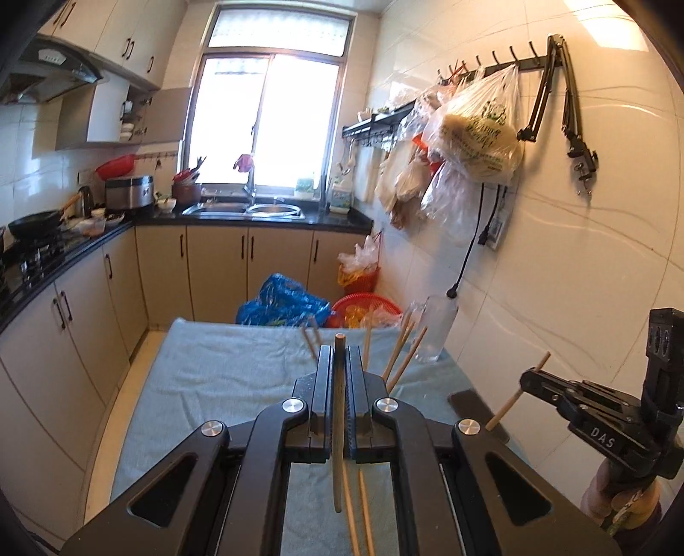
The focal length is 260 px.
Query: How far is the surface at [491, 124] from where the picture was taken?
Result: Approximately 45.2 centimeters
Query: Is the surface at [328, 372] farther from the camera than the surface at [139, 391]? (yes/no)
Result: No
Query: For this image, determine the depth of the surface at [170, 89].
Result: Approximately 121.3 centimeters
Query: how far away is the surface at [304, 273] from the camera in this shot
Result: Approximately 155.2 centimeters
